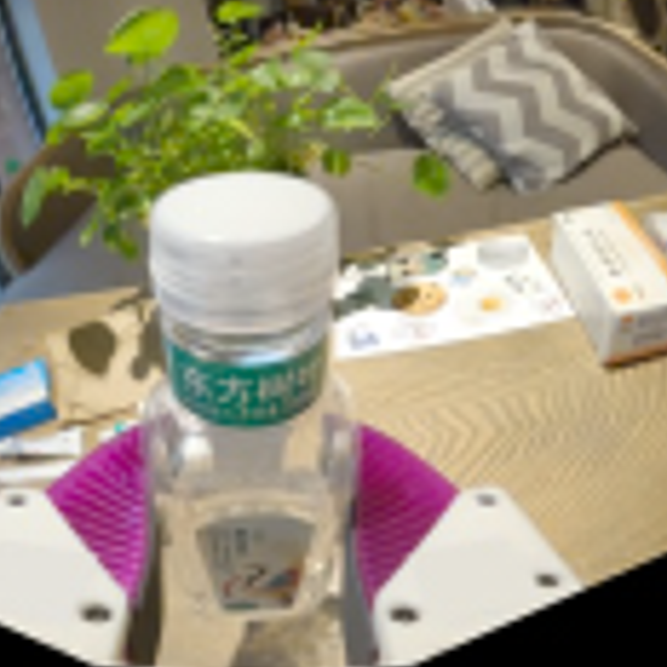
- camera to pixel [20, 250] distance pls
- about 1.061 meters
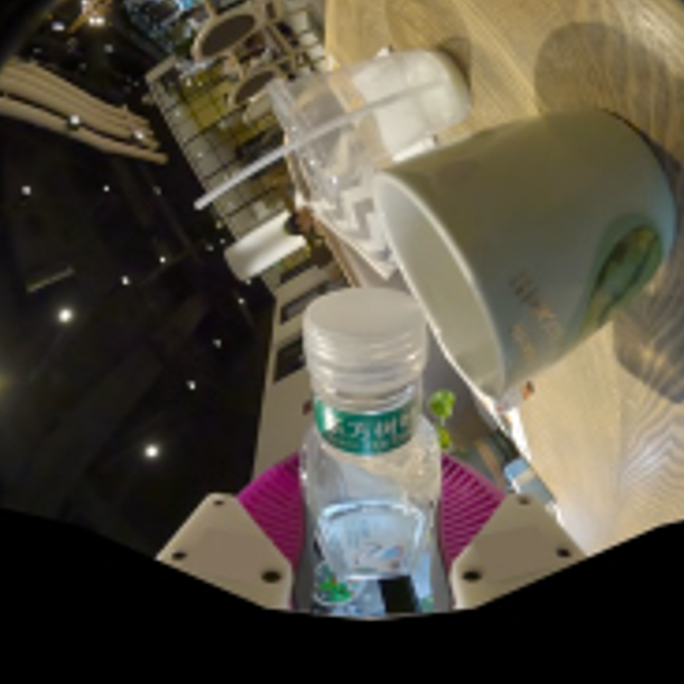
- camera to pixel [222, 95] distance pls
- about 4.473 meters
